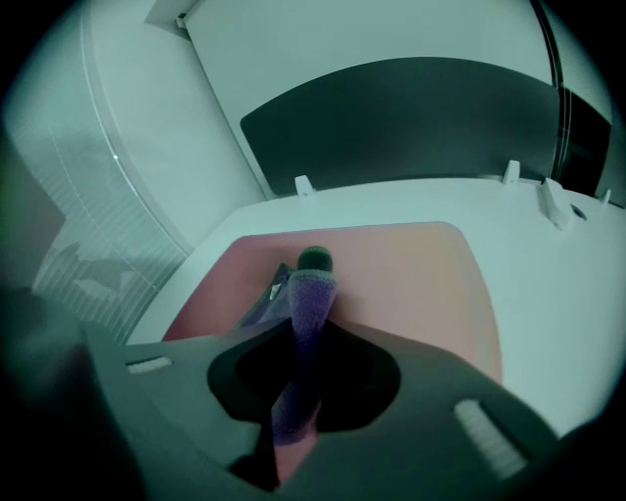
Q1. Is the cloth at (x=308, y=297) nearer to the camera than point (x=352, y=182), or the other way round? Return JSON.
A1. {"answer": "cloth at (x=308, y=297)"}

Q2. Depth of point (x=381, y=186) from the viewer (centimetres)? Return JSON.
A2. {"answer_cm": 30.4}

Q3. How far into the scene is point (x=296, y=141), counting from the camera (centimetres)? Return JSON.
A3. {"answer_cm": 29.3}

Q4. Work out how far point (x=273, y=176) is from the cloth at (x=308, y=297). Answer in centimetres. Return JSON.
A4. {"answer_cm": 38.3}

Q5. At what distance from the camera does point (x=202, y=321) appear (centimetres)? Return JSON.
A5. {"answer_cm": 18.9}

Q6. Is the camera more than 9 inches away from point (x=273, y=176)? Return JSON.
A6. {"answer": true}

